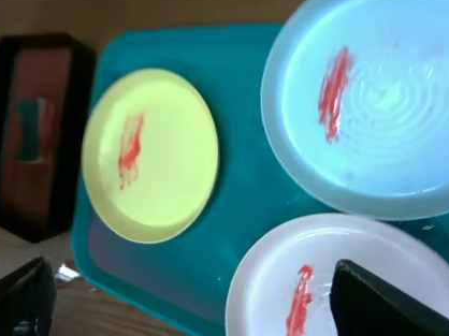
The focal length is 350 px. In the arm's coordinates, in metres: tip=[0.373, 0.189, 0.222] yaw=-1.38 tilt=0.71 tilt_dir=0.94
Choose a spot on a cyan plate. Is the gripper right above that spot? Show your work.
Cyan plate: at (398, 86)
Spot straight below the gripper: (329, 207)
Error right in the image: about 0.053 m
Error up in the image: about 0.096 m
Image right, in the arm's axes = (cos(yaw), sin(yaw)) = (cos(-1.38), sin(-1.38)) = (0.190, -0.982)
Image up, in the arm's axes = (-sin(yaw), cos(yaw)) = (0.982, 0.190)
Move = error right * image right + error up * image up = 0.053 * (0.190, -0.982) + 0.096 * (0.982, 0.190) = (0.104, -0.034) m
New position = tip + move = (0.373, 0.189) + (0.104, -0.034) = (0.477, 0.155) m
Length of the move = sqrt(0.104^2 + (-0.034)^2) = 0.109 m
Lined up (within 0.02 m)? 0.109 >= 0.02, so no
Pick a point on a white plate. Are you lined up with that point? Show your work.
White plate: at (322, 291)
Spot straight below the gripper: (329, 207)
Error right in the image: about -0.005 m
Error up in the image: about -0.066 m
Image right, in the arm's axes = (cos(yaw), sin(yaw)) = (cos(-1.38), sin(-1.38)) = (0.190, -0.982)
Image up, in the arm's axes = (-sin(yaw), cos(yaw)) = (0.982, 0.190)
Move = error right * image right + error up * image up = -0.005 * (0.190, -0.982) + (-0.066) * (0.982, 0.190) = (-0.066, -0.008) m
New position = tip + move = (0.373, 0.189) + (-0.066, -0.008) = (0.307, 0.181) m
Length of the move = sqrt((-0.066)^2 + (-0.008)^2) = 0.066 m
Lined up (within 0.02 m)? 0.066 >= 0.02, so no
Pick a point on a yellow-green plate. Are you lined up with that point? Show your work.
Yellow-green plate: at (152, 156)
Spot straight below the gripper: (329, 207)
Error right in the image: about -0.187 m
Error up in the image: about 0.047 m
Image right, in the arm's axes = (cos(yaw), sin(yaw)) = (cos(-1.38), sin(-1.38)) = (0.190, -0.982)
Image up, in the arm's axes = (-sin(yaw), cos(yaw)) = (0.982, 0.190)
Move = error right * image right + error up * image up = -0.187 * (0.190, -0.982) + 0.047 * (0.982, 0.190) = (0.011, 0.193) m
New position = tip + move = (0.373, 0.189) + (0.011, 0.193) = (0.384, 0.382) m
Length of the move = sqrt(0.011^2 + 0.193^2) = 0.193 m
Lined up (within 0.02 m)? 0.193 >= 0.02, so no
